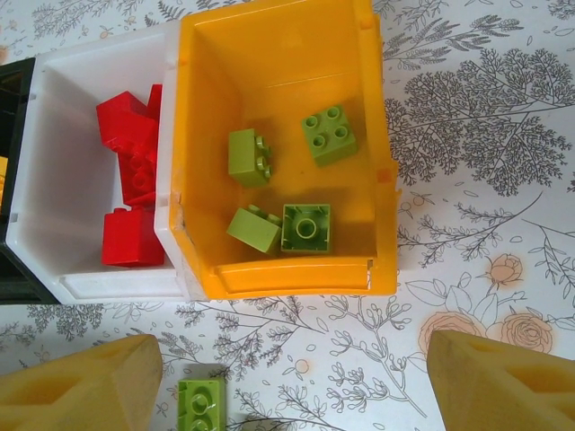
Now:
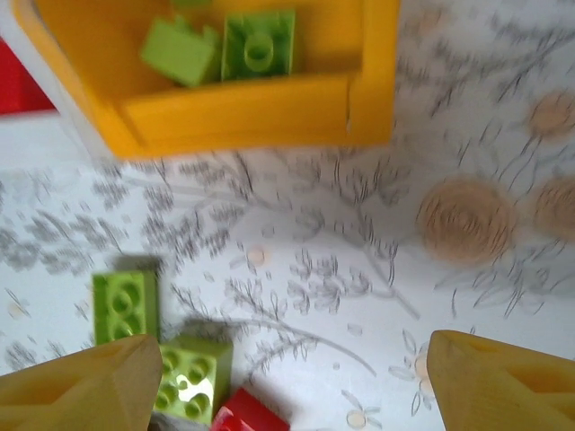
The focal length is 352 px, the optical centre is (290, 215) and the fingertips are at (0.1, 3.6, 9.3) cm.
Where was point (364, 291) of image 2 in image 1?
[384, 395]
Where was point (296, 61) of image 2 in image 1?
[331, 233]
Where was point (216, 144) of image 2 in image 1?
[279, 292]
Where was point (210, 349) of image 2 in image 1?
out of view
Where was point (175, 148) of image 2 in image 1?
[251, 294]
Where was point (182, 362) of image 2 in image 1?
out of view
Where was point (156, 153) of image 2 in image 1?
[237, 297]
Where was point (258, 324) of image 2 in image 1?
[305, 420]
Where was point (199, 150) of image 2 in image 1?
[267, 296]
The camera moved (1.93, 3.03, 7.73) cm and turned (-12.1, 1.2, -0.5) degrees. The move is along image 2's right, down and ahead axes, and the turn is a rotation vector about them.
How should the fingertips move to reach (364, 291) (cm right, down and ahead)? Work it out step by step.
Match in image 1: (384, 395)
Lens distortion: small, but there's too little parallax to triangulate reliably
Depth ≈ 16.1 cm
Right of the camera = (x - centre x) * depth / focal length = (364 - 290) * 16.1 / 352 = 3.4 cm
Down from the camera = (y - centre y) * depth / focal length = (291 - 215) * 16.1 / 352 = 3.5 cm
From the fingertips = (right, down, depth) - fingertips = (3.4, 3.5, 16.1) - (0.1, 3.6, 9.3) = (3.3, -0.1, 6.8) cm
Between the fingers? no
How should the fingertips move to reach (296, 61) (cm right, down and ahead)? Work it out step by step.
Match in image 1: (331, 233)
Lens distortion: small
Corrected for the turn = (331, 233) rotated by (12.1, -1.2, 0.5) degrees = (324, 159)
Parallax in y = 159 - 61 = 98 px
Pixels from centre = 159 - 215 = -56 px
Depth = (focal length * move down - pixels from centre * move ahead) / parallax = (352 * 3.03 - (-56) * 7.73) / 98 = (1066.56 - (-432.88)) / 98 = 1499.44 / 98 = 15.3 cm
Right of the camera = (x - centre x) * depth / focal length = (296 - 290) * 15.3 / 352 = 0.3 cm
Down from the camera = (y - centre y) * depth / focal length = (61 - 215) * 15.3 / 352 = -6.7 cm
From the fingertips = (right, down, depth) - fingertips = (0.3, -6.7, 15.3) - (0.1, 3.6, 9.3) = (0.2, -10.3, 6.0) cm
Between the fingers? no
